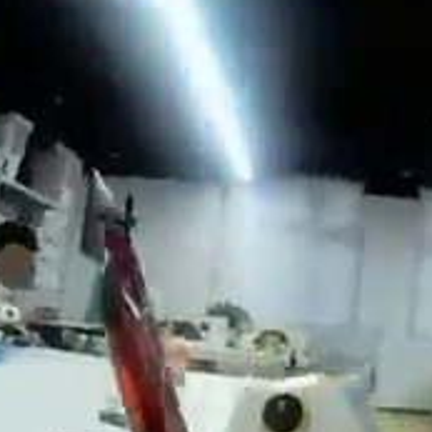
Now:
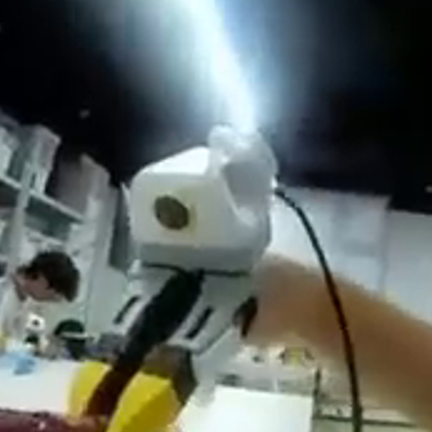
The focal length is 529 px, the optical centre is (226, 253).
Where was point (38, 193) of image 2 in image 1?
[10, 180]
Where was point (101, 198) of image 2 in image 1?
[73, 185]
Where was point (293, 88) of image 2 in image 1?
[268, 77]
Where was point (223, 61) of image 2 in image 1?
[197, 46]
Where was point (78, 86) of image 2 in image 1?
[51, 72]
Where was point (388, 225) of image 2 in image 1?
[363, 211]
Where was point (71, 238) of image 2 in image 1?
[44, 225]
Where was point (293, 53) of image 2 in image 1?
[267, 39]
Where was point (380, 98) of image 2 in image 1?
[355, 84]
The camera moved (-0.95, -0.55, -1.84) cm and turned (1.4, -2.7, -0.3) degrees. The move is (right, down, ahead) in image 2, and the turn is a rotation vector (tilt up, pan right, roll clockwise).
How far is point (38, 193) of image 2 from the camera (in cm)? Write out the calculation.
In image 1: (10, 180)
Lens distortion: too large to triangulate
Estimated depth: about 397.8 cm
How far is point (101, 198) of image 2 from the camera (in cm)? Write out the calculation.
In image 1: (73, 185)
Lens distortion: too large to triangulate
Estimated depth: about 523.7 cm
